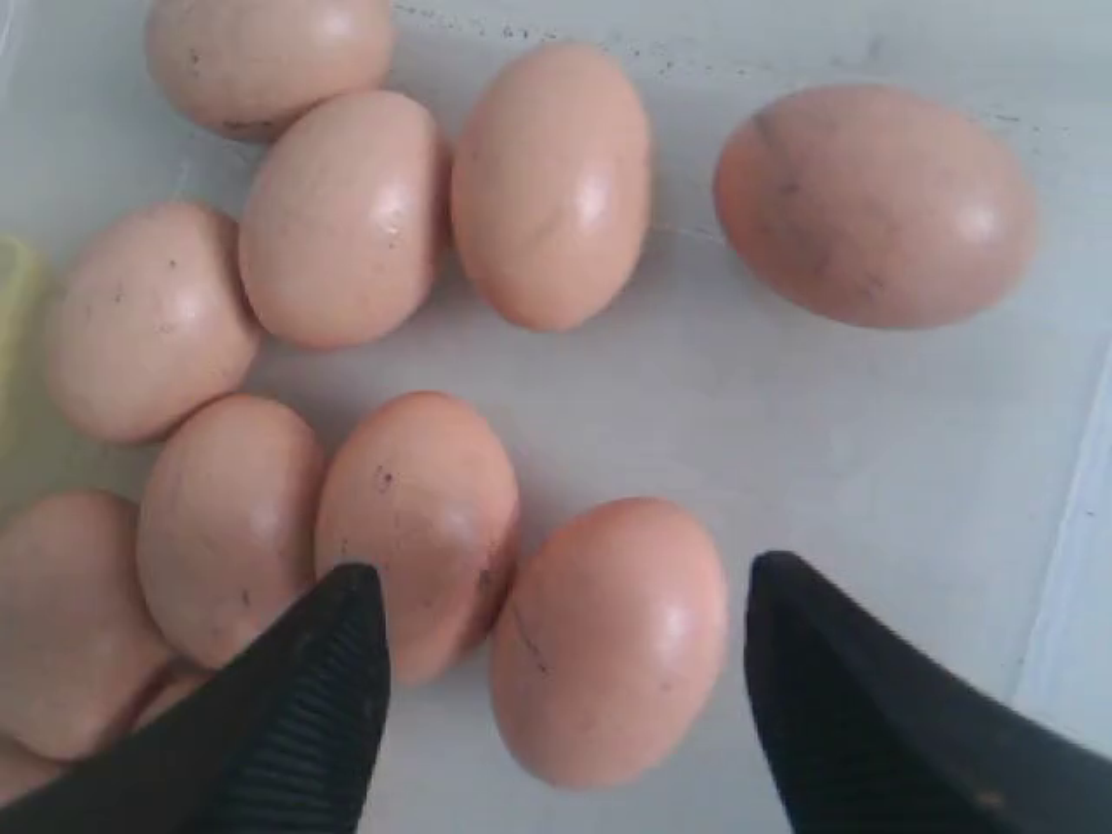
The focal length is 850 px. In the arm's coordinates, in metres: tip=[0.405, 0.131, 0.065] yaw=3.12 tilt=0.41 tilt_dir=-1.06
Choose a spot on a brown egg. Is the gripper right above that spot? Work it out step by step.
Brown egg: pixel (871, 204)
Where the gripper would land: (598, 570)
Error right in the picture ≈ 0.045 m
Error up in the picture ≈ 0.065 m
Picture right, in the arm's axes = (cos(yaw), sin(yaw)) = (cos(3.12), sin(3.12)) = (-1.000, 0.022)
Picture up, in the arm's axes = (-sin(yaw), cos(yaw)) = (-0.022, -1.000)
Move = error right × picture right + error up × picture up = 0.045 × (-1.000, 0.022) + 0.065 × (-0.022, -1.000) = (-0.046, -0.064) m
Target = tip + move = (0.405, 0.131) + (-0.046, -0.064) = (0.359, 0.067) m
Length of the move = √((-0.046)² + (-0.064)²) = 0.079 m
Lined up (within 0.02 m)? 0.079 ≥ 0.02, so no
